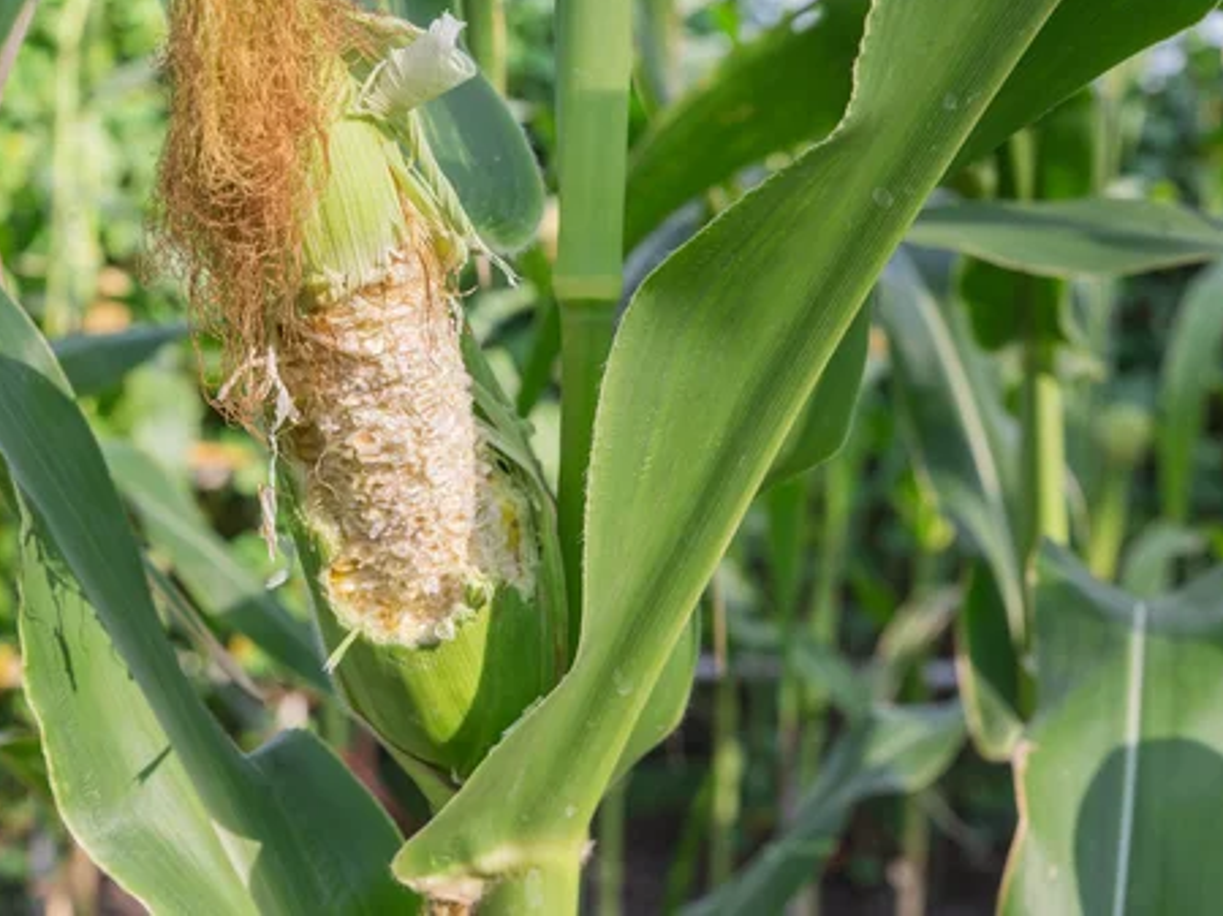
The corn leaf located at [1199, 371] sits 109 cm from the camera.
The range from the camera to the plant stem located at [66, 142] is 120 cm.
The nearer to the camera, of the long green leaf located at [213, 566] and the spot at [395, 311], is the spot at [395, 311].
Of the spot at [1175, 727] and the spot at [675, 528], nearest the camera position is the spot at [675, 528].
The distance between the lens and the spot at [653, 438] is 51 cm.
The estimated distance from the long green leaf located at [213, 566] to the corn leaf located at [1199, 371] is 49 cm.
